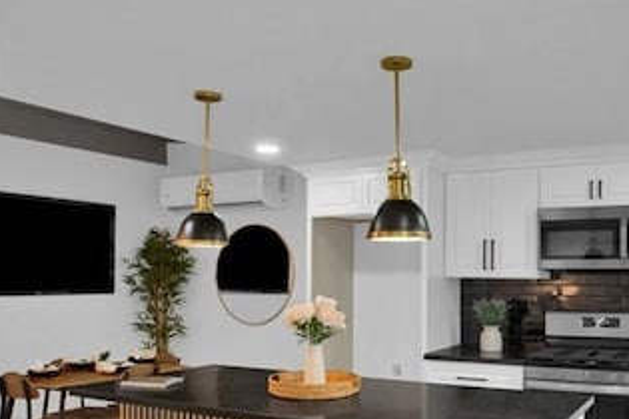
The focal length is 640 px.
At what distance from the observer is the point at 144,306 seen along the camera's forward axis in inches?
249

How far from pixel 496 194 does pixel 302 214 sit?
6.34 ft

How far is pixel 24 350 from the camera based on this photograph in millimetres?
5530

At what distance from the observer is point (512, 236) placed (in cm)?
431

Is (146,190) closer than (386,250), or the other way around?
(386,250)

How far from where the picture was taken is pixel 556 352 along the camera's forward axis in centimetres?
397

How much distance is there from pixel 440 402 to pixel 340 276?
96.0 inches

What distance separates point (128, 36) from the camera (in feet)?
8.71

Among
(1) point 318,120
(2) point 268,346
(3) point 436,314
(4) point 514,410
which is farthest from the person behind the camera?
(2) point 268,346

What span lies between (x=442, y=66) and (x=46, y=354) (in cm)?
438

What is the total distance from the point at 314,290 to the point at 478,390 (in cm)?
207

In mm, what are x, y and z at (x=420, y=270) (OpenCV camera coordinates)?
(774, 443, 4579)

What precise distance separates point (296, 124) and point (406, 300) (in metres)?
1.69

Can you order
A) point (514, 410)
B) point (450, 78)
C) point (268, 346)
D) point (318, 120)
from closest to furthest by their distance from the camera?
1. point (514, 410)
2. point (450, 78)
3. point (318, 120)
4. point (268, 346)

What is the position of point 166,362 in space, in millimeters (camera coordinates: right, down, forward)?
(-1129, 1214, 5209)

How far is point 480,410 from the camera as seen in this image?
240 cm

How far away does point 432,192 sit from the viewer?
4.45m

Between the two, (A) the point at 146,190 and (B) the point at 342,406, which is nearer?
(B) the point at 342,406

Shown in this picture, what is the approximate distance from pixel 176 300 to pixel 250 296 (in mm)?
789

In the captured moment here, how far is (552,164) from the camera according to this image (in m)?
4.20

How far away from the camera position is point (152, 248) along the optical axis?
20.4 ft

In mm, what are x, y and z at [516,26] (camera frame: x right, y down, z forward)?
(717, -645, 2252)

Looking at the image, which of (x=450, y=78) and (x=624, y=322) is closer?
(x=450, y=78)
